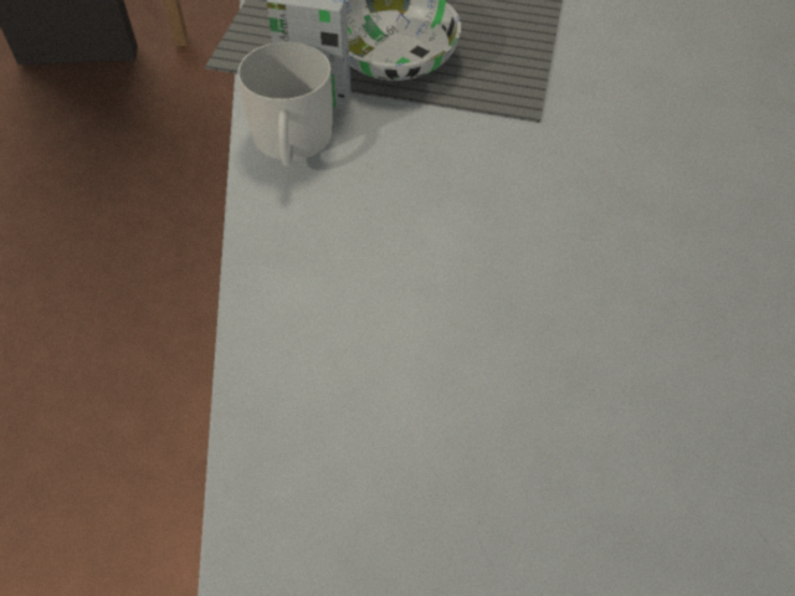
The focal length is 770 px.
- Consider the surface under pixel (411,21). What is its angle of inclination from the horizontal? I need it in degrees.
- About 41 deg.
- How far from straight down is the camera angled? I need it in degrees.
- About 36 deg.
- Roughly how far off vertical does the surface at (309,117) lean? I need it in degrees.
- About 1 deg.
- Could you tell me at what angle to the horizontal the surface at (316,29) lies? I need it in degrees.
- About 90 deg.
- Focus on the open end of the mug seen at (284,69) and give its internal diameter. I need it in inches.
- About 3.7 inches.
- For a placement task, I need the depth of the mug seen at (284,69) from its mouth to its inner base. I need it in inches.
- About 3.2 inches.
